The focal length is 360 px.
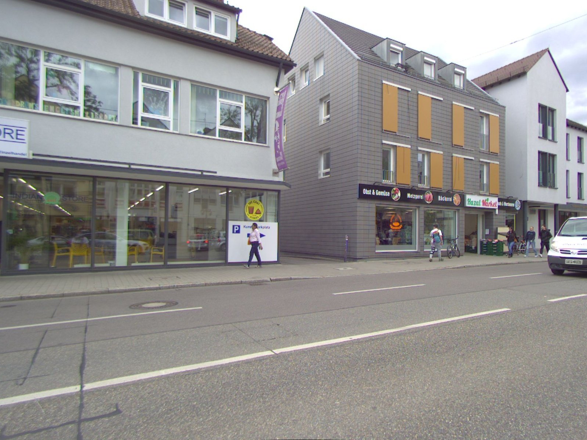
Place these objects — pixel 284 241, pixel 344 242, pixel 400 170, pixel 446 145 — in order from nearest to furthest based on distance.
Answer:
pixel 344 242 < pixel 400 170 < pixel 446 145 < pixel 284 241

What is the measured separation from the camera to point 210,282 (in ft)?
32.3

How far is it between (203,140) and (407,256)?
10900mm

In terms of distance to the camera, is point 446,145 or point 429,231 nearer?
point 429,231

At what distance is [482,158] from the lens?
2110 centimetres

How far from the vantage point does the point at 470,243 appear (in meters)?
22.3

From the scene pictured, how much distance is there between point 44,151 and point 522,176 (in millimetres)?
25868

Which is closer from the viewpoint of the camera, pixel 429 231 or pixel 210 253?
pixel 210 253

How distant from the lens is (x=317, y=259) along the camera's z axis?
15.9m

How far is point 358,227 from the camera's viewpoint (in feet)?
54.3

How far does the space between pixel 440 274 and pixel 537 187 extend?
18.2 m

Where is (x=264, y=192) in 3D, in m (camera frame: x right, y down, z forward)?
(-1.21, -1.11, 15.11)

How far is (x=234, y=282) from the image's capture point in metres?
10.0

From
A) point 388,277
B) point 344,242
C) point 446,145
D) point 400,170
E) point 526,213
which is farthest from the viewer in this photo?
point 526,213

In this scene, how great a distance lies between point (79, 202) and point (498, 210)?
21.9 m

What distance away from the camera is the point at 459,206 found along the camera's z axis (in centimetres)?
2002

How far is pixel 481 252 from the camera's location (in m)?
20.5

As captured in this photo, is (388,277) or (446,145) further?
(446,145)

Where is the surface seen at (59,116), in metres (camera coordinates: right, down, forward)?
(-7.09, -3.01, 11.27)

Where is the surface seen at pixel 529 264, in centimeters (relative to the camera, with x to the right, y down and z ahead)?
(980, 179, 1462)

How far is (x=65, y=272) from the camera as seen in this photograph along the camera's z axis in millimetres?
10811

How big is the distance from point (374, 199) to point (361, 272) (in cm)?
568

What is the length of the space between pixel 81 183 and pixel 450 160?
1765cm
